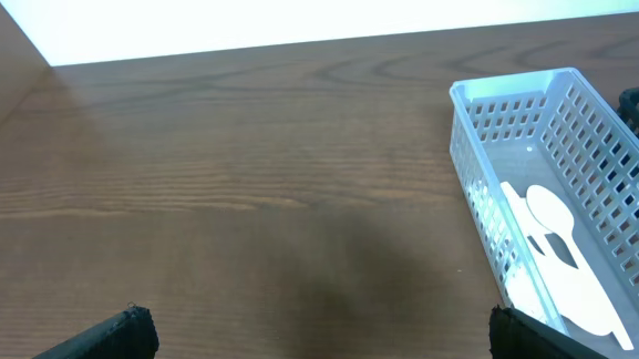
In the photo, the white basket @ column 540, row 133 is found to the right of the gripper.
Centering the tool tip on the white utensil @ column 548, row 208 calls for a sideways translation of 9.2 inches right.
The distance between the lens and the white basket @ column 540, row 133 is 16.1 inches.
